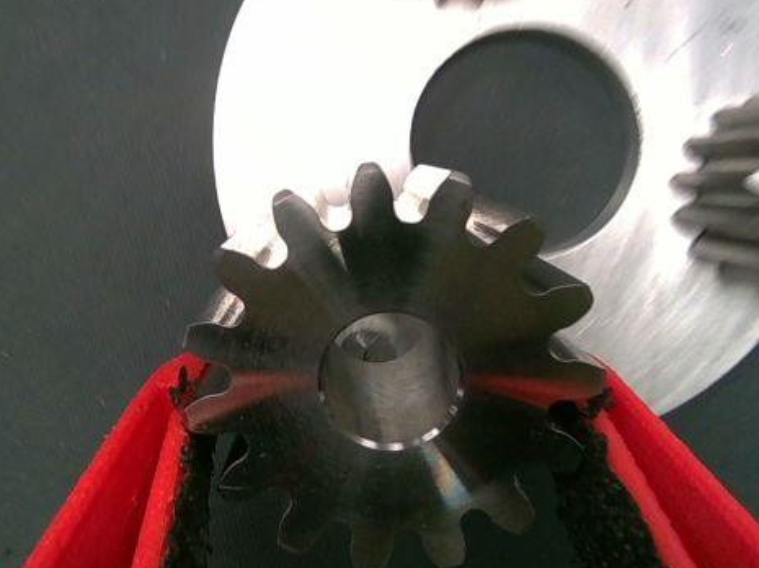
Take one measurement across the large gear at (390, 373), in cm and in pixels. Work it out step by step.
True size: about 4.4 cm
Endpoints: (343, 520), (456, 173)
Size in the image = sqrt((456 - 343)^2 + (520 - 173)^2) = 365 px
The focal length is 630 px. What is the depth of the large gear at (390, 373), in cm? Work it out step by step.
Distance = focal length * true size / size in the image = 630 * 4.4 / 365 = 7.6 cm
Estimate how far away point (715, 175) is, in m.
0.130
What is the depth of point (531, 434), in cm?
7.5
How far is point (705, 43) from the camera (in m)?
0.137
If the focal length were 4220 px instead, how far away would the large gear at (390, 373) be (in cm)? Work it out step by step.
Distance = focal length * true size / size in the image = 4220 * 4.4 / 365 = 50.9 cm
